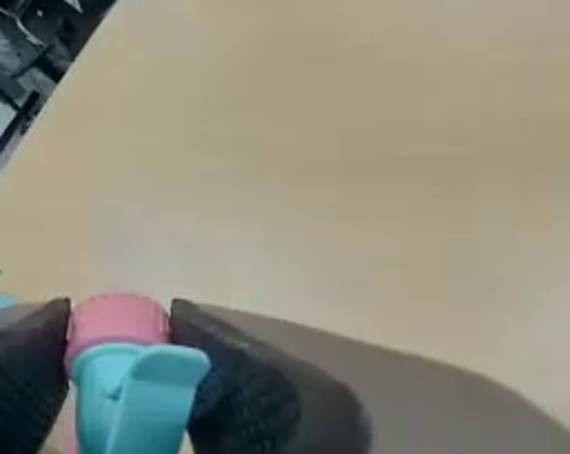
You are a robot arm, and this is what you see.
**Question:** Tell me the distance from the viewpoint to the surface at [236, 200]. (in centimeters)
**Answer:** 24.3 cm

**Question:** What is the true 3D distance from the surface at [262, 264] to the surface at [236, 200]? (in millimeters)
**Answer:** 53 mm

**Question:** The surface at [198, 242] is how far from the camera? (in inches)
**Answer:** 9.3 in

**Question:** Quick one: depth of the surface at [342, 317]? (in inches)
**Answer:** 7.5 in

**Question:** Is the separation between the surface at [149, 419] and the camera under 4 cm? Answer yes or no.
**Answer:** no

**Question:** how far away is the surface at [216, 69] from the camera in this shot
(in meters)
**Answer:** 0.319 m

